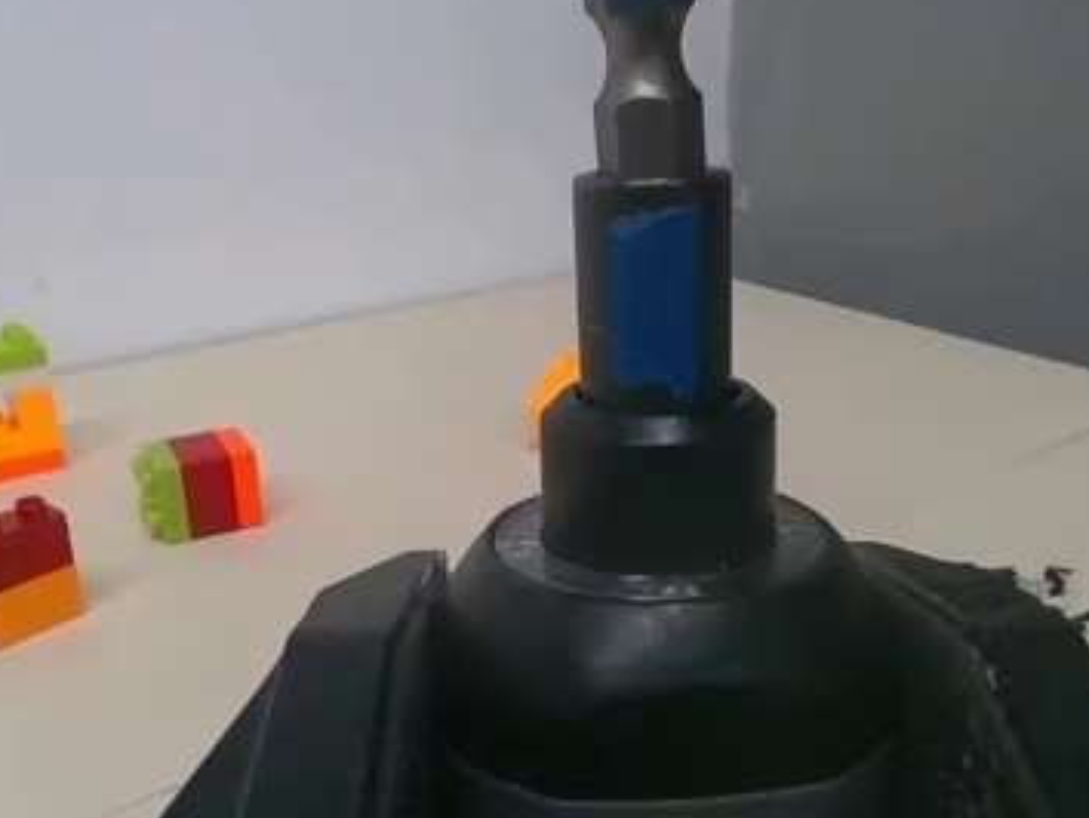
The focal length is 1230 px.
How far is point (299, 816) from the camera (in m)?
0.065
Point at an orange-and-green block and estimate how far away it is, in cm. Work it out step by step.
Position in the image: (198, 481)
Edges: (138, 497), (259, 475)
Size in the image = √((259 − 138)² + (497 − 475)²) = 123 px
Actual size ≈ 4.3 cm
Distance = focal length × actual size ÷ size in the image = 1230 × 4.3 ÷ 123 = 43.0 cm
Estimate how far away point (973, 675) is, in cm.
7.2
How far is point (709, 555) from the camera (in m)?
0.080
